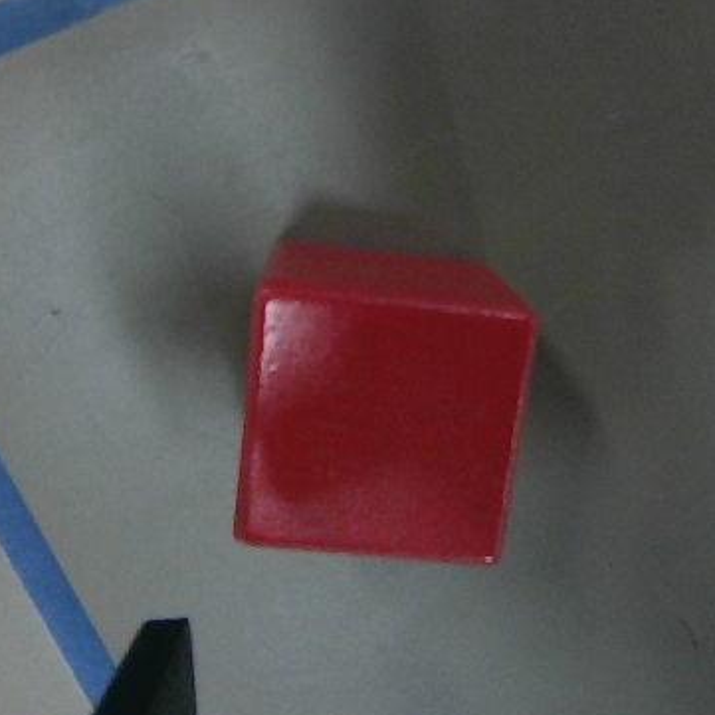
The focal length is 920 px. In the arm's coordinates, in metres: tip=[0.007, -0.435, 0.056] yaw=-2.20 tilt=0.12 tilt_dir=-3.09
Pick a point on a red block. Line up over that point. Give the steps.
Red block: pixel (387, 359)
Spot straight below the gripper: (431, 498)
Gap right in the image ≈ -0.012 m
Gap up in the image ≈ 0.048 m
Image right, in the arm's axes = (cos(yaw), sin(yaw)) = (cos(-2.20), sin(-2.20)) = (-0.589, -0.808)
Image up, in the arm's axes = (-sin(yaw), cos(yaw)) = (0.808, -0.589)
Move = gap right × image right + gap up × image up = -0.012 × (-0.589, -0.808) + 0.048 × (0.808, -0.589) = (0.046, -0.019) m
New position = tip + move = (0.007, -0.435) + (0.046, -0.019) = (0.053, -0.454) m
Distance to move = √(0.046² + (-0.019)²) = 0.050 m
Lined up before moving (within 0.02 m)? 0.050 ≥ 0.02, so no
